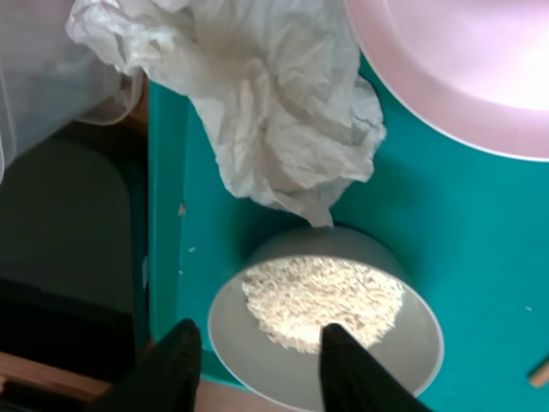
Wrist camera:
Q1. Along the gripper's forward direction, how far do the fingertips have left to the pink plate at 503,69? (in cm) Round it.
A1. Still 9 centimeters.

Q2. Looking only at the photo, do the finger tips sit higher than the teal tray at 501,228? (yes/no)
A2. No.

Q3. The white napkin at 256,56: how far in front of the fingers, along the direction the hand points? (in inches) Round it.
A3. Still 4 inches.

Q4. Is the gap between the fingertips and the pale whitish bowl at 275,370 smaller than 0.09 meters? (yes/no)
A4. No

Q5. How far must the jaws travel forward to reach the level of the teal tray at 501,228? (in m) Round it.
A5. Estimated 0.10 meters.

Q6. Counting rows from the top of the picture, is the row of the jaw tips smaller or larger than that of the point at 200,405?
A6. The row number is smaller for the jaw tips.

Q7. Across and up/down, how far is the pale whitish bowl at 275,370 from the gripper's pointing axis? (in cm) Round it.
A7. It's 1 centimeter to the right and 12 centimeters down in the gripper's frame.

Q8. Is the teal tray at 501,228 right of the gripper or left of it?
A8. right

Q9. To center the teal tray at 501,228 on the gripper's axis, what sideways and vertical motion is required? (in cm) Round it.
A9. To line the gripper up with the teal tray at 501,228 in its own frame, it should move 12 centimeters to the right and 2 centimeters down.

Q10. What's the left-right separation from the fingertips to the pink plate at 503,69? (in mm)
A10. Looks like 100 millimeters to the right.

